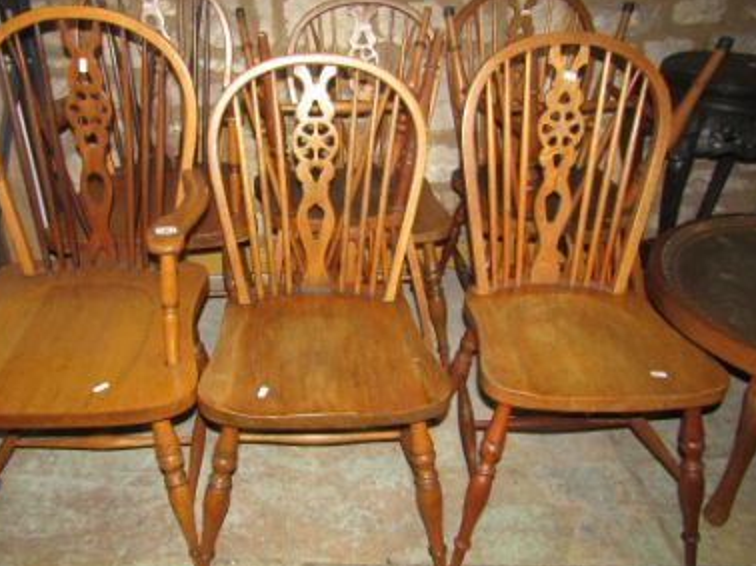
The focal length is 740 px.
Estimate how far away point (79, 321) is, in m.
1.29
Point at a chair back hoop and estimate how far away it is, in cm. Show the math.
Location: (83, 133)
Opposite edges: (69, 7), (99, 265)
Span in the image = √((99 − 69)² + (265 − 7)²) = 260 px
Real span ≈ 50.5 cm
Depth = focal length × real span / span in the image = 740 × 50.5 / 260 = 143.7 cm
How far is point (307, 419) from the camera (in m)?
1.14
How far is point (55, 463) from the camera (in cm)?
154.0
